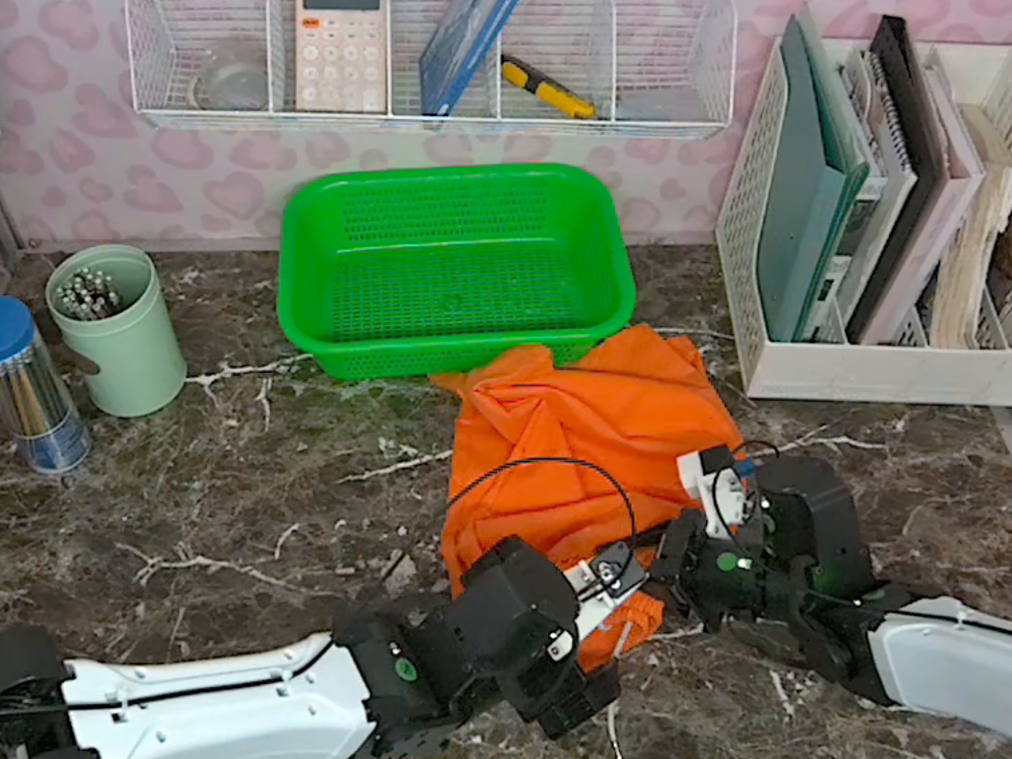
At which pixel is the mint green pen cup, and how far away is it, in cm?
(107, 301), 95.0 cm
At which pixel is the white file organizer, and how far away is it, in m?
(850, 254), 1.009 m
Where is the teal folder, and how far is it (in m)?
(813, 191), 0.888 m
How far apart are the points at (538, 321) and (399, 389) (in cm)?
18.3
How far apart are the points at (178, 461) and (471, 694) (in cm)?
51.8
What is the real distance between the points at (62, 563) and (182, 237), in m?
0.46
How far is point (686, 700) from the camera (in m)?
0.88
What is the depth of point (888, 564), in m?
0.96
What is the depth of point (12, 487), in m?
1.02
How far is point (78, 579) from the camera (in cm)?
95.4
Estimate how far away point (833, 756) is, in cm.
84.6
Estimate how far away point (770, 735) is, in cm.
85.9
